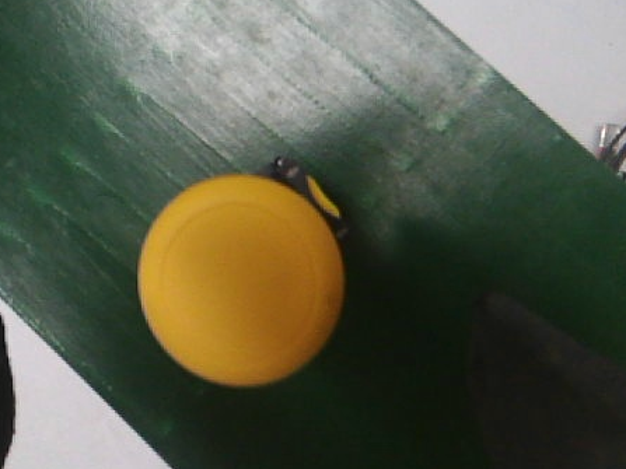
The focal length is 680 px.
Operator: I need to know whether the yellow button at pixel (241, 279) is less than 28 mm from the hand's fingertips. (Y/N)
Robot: Y
